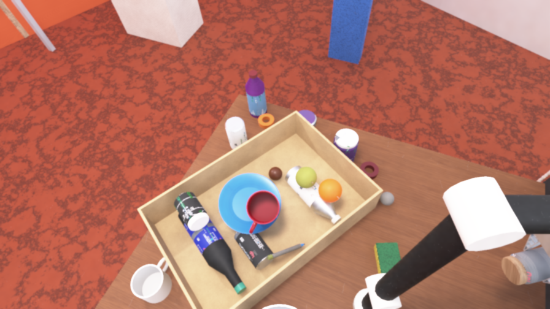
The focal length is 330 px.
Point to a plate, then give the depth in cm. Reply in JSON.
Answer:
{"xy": [238, 200], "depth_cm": 101.3}

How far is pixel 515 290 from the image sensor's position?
0.901 meters

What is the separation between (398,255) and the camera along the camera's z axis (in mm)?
937

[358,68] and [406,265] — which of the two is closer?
[406,265]

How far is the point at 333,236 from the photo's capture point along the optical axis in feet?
3.125

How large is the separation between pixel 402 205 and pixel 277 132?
1.571 feet

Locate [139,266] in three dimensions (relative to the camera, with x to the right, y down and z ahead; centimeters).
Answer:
(-40.7, 33.7, 99.3)

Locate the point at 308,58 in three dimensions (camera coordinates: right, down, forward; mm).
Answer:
(259, -743, 2552)

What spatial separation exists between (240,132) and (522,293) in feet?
3.084

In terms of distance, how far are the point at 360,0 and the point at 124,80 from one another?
1.790 meters

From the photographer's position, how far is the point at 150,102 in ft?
7.810

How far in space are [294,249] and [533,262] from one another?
549 millimetres

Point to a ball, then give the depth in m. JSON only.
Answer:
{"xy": [275, 173], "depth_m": 1.095}

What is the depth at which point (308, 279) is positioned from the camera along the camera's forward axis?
947 mm

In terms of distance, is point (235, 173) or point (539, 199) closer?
point (539, 199)

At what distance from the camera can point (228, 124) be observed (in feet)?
3.701

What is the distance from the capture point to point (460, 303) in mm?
891

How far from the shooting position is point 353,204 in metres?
1.066

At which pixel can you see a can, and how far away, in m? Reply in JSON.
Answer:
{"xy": [236, 132], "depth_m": 1.115}

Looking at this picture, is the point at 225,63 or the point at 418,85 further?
the point at 225,63

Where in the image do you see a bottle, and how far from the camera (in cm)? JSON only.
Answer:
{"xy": [256, 95], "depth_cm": 119.1}
